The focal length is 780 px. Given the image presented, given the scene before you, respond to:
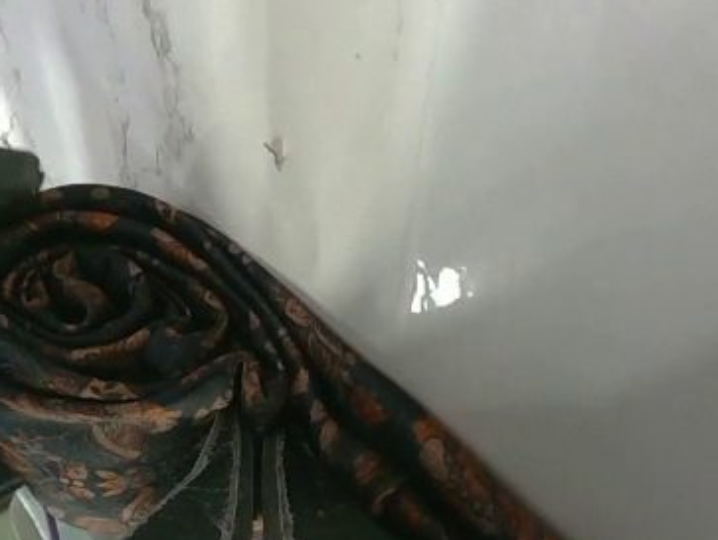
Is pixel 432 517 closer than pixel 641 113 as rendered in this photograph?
No

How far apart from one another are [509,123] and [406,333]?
0.039 metres

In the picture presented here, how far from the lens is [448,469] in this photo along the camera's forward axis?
105 millimetres

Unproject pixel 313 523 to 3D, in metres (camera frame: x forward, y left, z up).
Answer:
(0.086, 0.005, -0.029)

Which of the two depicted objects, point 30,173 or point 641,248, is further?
point 30,173

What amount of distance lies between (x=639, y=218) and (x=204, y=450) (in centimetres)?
7.0

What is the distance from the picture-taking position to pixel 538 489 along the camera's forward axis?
0.327 ft

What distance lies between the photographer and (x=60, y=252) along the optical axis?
0.471 ft

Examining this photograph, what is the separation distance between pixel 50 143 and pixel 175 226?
81 millimetres

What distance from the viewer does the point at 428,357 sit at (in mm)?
107

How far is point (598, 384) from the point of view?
0.084 m

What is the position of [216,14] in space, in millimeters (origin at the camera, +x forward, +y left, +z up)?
(112, 21, 37)

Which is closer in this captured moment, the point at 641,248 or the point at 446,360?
the point at 641,248

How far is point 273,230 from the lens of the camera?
12.6cm

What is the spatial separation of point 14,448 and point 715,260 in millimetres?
119

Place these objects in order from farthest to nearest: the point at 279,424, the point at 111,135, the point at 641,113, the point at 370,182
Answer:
the point at 111,135 > the point at 279,424 > the point at 370,182 > the point at 641,113

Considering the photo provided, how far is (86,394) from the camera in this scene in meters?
0.127

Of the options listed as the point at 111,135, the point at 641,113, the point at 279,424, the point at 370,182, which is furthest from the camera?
the point at 111,135

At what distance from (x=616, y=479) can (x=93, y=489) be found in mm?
95

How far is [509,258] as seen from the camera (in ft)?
0.286

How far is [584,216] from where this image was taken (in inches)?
3.03

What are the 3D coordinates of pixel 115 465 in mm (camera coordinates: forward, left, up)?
(134, 44, -35)
